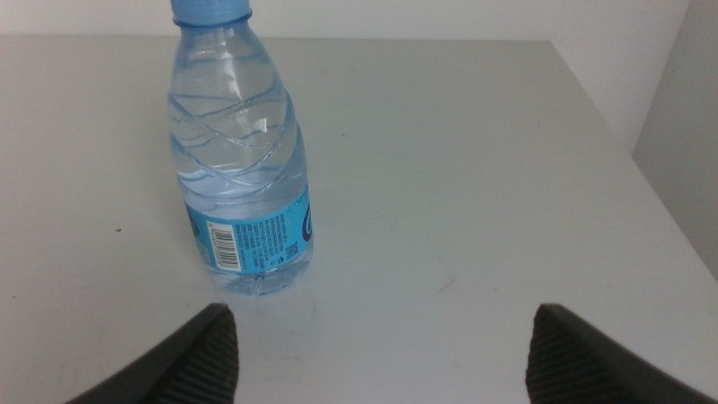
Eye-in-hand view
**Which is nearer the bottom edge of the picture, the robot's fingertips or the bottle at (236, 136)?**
the robot's fingertips

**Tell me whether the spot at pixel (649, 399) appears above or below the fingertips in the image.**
below

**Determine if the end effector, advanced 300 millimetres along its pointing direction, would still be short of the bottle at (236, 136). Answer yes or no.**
no

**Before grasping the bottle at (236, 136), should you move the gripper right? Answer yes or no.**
no

